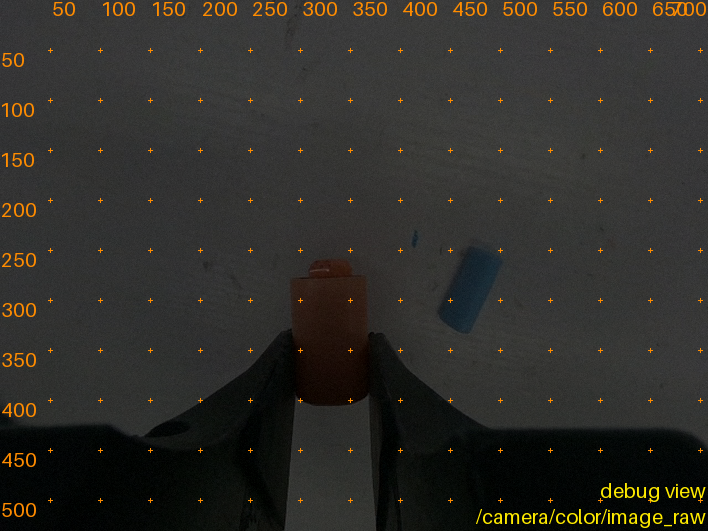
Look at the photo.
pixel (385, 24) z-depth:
0.142 m
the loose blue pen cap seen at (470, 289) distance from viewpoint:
0.156 m
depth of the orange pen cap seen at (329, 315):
0.130 m
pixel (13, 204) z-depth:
0.153 m
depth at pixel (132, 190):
0.153 m
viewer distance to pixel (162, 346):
0.166 m
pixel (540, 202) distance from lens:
0.156 m
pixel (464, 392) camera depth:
0.173 m
